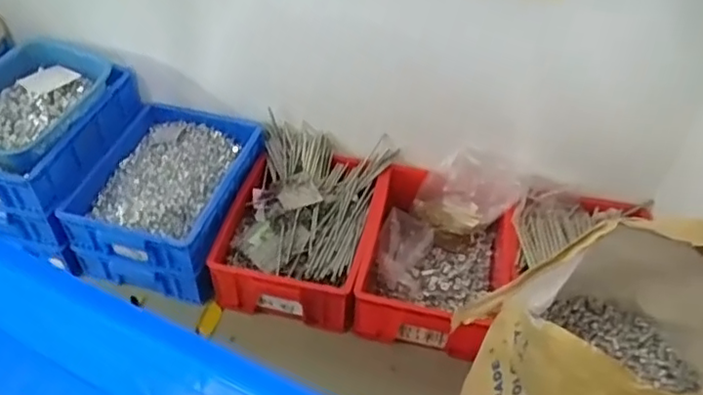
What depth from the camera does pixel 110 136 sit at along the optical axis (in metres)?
1.532

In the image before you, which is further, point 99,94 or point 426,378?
point 99,94

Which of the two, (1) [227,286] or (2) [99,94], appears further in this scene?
(2) [99,94]

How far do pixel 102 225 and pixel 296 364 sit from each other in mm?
513

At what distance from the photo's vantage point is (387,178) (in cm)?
153.9

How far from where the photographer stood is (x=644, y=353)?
0.958 metres

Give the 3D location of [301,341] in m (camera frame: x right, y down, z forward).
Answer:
(-0.109, 0.313, 1.372)

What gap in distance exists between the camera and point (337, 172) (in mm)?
1609

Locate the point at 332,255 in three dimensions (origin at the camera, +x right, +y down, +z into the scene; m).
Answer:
(-0.041, 0.124, 1.351)

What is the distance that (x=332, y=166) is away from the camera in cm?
160.8

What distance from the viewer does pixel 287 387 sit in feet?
1.048

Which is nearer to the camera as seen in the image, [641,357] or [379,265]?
[641,357]

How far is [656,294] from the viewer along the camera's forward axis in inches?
37.60

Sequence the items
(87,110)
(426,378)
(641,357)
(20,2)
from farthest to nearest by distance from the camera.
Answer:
1. (20,2)
2. (87,110)
3. (426,378)
4. (641,357)

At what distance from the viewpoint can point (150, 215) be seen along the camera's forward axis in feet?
4.494

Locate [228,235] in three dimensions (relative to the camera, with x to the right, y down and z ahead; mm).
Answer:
(-275, 84, 1416)

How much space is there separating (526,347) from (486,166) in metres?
0.796

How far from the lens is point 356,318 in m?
1.334

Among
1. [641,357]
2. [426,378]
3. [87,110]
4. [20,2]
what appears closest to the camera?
[641,357]

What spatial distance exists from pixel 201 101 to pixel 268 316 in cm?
64.2

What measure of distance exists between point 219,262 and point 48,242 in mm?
405

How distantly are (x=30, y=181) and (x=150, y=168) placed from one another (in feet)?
0.861

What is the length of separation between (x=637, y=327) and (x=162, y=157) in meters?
1.096
